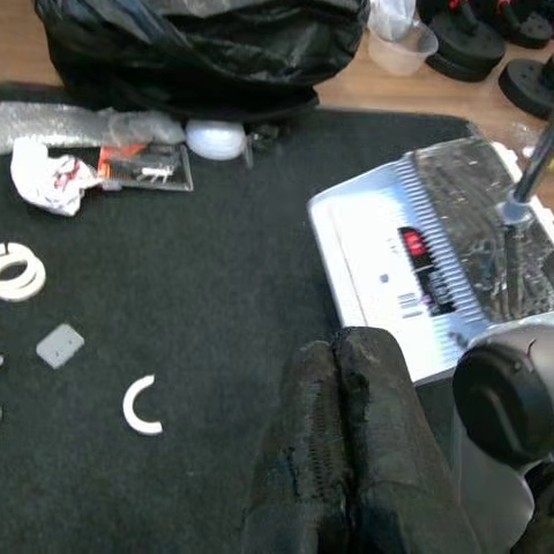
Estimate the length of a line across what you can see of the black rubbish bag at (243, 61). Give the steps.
True span ~ 48.3 cm
Endpoints: (52, 61), (350, 61)
Apparent span = 350 - 52 = 298 px
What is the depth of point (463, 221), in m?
0.452
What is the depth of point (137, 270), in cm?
61.2
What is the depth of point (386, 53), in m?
1.044
